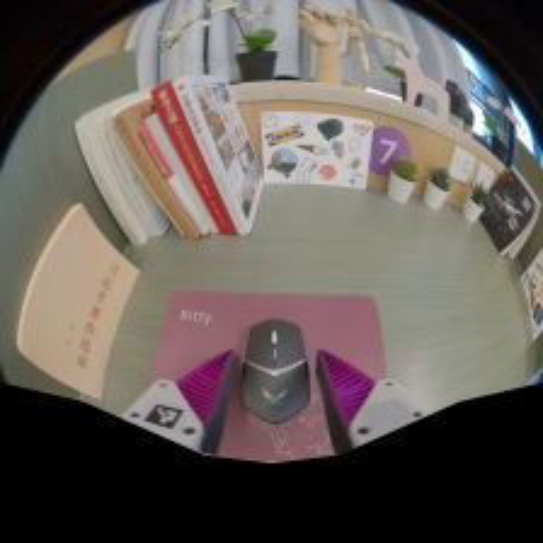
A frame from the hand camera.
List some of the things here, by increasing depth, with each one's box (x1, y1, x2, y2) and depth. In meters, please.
black computer mouse: [242, 320, 310, 424], 0.159 m
beige book: [112, 99, 199, 240], 0.161 m
red and white book: [138, 126, 211, 238], 0.181 m
red and white book: [172, 75, 264, 235], 0.220 m
pink mouse pad: [150, 291, 385, 463], 0.234 m
red and white book: [150, 80, 238, 235], 0.235 m
red and white book: [145, 114, 218, 233], 0.246 m
purple round sticker: [368, 126, 412, 177], 0.318 m
small potted succulent: [424, 167, 451, 208], 0.323 m
small potted succulent: [388, 158, 417, 204], 0.328 m
white sticker sheet: [262, 112, 373, 189], 0.349 m

